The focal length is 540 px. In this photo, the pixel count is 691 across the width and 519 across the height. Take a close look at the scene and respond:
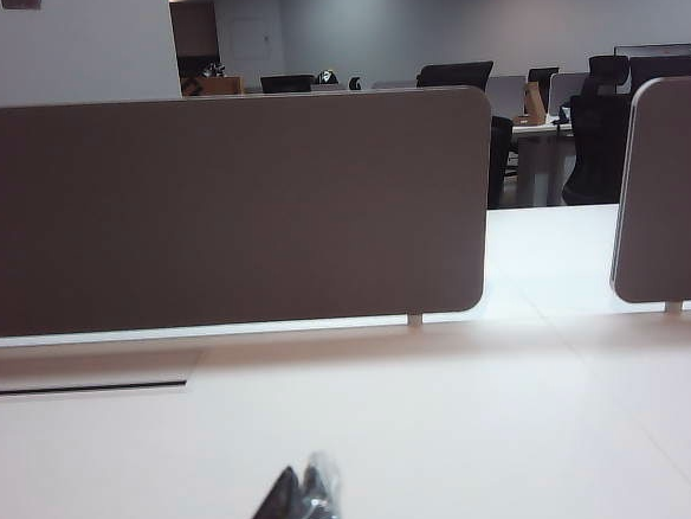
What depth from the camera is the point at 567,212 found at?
4.756ft

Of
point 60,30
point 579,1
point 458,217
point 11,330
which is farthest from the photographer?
point 579,1

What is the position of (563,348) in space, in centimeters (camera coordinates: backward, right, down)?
(-74.7, 30.5, 12.5)

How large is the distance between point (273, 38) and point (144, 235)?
14.463ft

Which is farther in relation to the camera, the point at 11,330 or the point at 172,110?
the point at 11,330

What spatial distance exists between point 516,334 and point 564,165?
3.134 meters

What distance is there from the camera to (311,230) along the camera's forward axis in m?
0.753

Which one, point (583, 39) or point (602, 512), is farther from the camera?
point (583, 39)

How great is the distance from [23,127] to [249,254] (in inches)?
12.73

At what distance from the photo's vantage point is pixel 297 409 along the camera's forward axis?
638 mm

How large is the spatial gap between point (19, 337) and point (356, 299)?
1.646 ft

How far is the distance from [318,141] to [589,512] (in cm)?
51.3

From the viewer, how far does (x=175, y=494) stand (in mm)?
518

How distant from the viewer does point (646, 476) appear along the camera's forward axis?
50.9 centimetres

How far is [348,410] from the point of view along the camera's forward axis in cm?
63.1

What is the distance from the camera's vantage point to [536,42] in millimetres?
4612

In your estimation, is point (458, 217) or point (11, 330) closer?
point (458, 217)

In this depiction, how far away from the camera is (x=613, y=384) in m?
0.658

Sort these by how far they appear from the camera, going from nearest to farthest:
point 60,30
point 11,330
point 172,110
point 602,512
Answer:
point 602,512, point 172,110, point 11,330, point 60,30

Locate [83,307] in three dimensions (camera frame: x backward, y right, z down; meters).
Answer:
(-0.789, -0.379, 0.070)

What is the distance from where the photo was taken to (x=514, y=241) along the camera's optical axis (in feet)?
4.056

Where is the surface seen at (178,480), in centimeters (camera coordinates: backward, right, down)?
(-53.6, -16.6, 21.9)

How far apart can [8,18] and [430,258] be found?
1.306m
